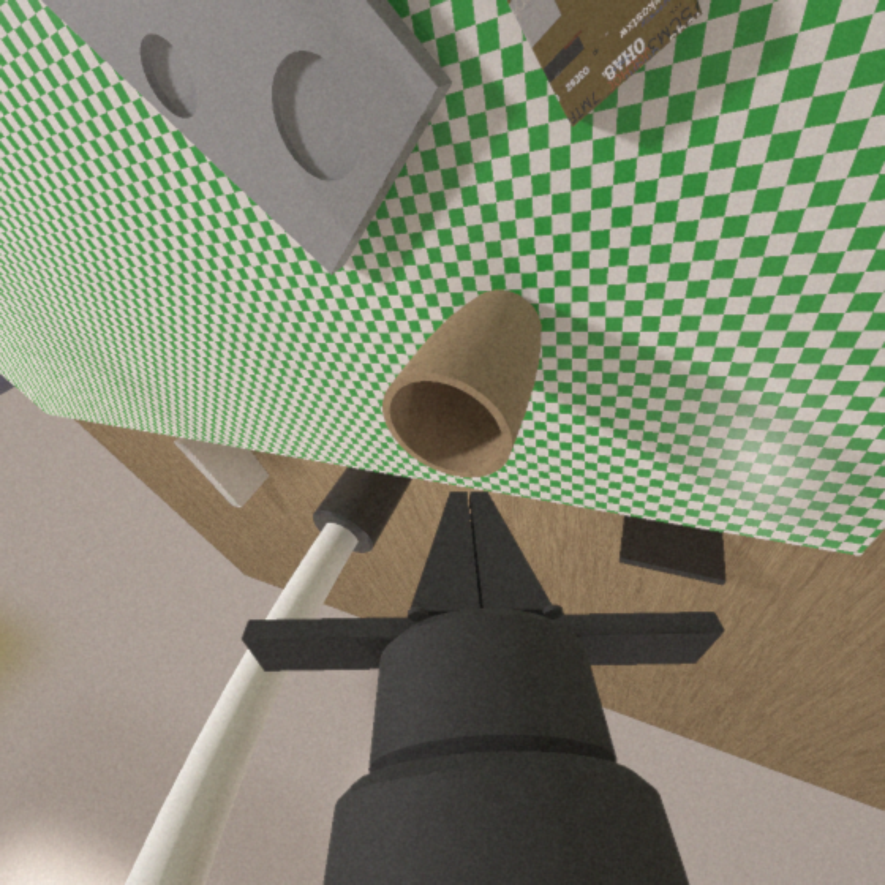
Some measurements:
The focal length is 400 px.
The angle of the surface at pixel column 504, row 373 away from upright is 1 deg.
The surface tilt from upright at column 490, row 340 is 2 deg.
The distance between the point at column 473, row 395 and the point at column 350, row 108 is 14 cm.
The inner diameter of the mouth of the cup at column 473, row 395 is 6 cm.
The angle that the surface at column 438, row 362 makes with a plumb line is 0 deg.
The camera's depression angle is 38 deg.
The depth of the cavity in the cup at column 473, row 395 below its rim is 9 cm.
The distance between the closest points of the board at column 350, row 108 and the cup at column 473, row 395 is 7 cm.
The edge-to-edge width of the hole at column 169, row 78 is 3 cm.
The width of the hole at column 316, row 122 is 5 cm.
